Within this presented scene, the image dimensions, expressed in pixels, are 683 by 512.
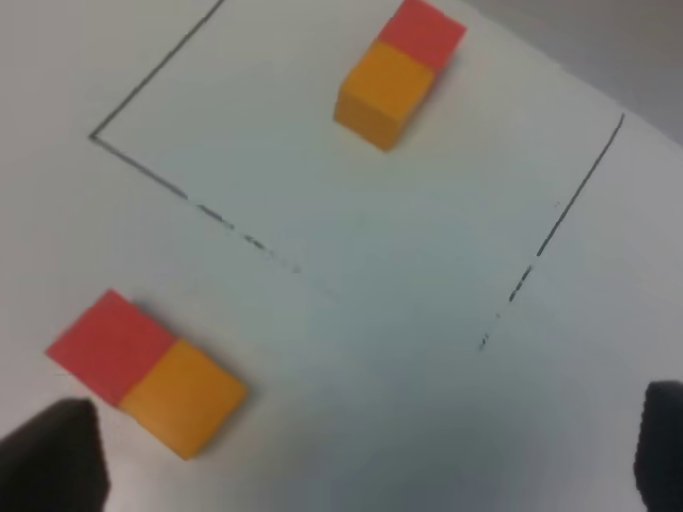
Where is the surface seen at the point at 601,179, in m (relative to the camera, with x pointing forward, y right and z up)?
(0.421, 0.170, 0.052)

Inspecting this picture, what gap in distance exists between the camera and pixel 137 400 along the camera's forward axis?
284mm

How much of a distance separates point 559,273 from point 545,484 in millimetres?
123

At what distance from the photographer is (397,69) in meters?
0.372

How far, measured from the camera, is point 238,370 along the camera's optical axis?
1.101 feet

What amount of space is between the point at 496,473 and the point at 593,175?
20.2 centimetres

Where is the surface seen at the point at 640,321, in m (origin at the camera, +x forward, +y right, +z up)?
(0.391, 0.182, -0.037)

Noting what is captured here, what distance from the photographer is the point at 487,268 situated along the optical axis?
38.4cm

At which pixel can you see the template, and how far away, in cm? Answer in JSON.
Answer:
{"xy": [390, 80], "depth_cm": 36.9}

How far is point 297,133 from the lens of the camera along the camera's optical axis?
39.1cm

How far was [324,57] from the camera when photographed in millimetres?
414

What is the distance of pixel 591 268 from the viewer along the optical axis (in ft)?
1.302

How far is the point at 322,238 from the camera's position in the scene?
37.0 cm

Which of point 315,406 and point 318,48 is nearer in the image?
point 315,406

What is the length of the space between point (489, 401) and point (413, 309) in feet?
0.213

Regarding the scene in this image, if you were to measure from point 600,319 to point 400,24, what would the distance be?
0.212 metres

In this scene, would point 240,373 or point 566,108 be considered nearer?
point 240,373
